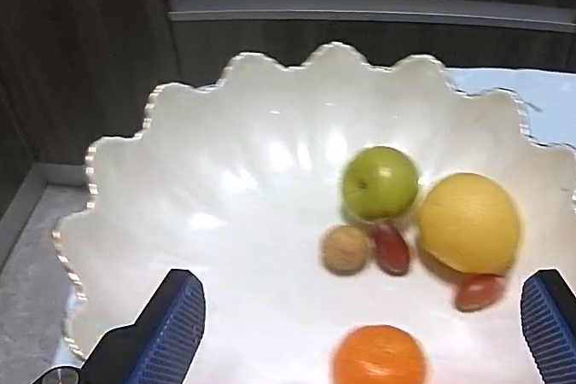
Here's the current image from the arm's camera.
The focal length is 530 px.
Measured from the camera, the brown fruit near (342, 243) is 28.7 centimeters away.
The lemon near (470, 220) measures 5.6 centimeters across.
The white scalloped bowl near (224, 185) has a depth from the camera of 33.3 centimeters.
